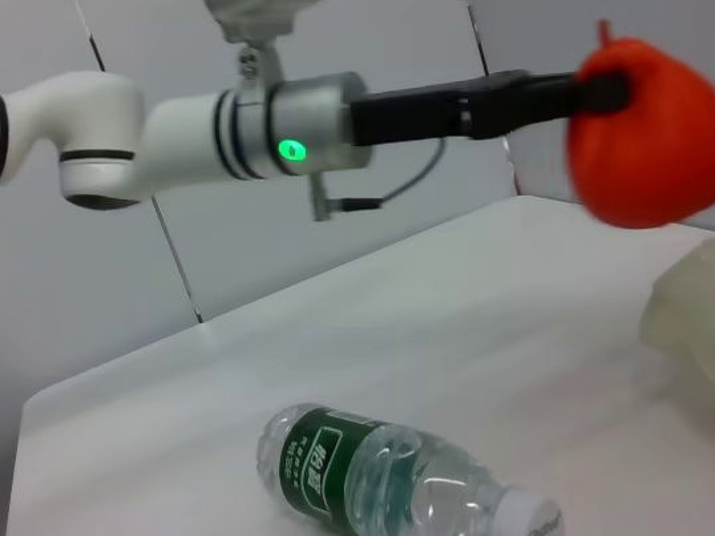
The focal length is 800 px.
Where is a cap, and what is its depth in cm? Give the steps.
Location: (526, 512)
Opposite edges: (496, 511), (560, 511)
Span in the image = 560 - 496 = 64 px
True span ≈ 2.7 cm
Distance from the camera = focal length * true span / span in the image = 800 * 2.7 / 64 = 33.8 cm
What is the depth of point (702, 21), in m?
0.606
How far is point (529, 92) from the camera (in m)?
0.423
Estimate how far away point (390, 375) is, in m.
0.607
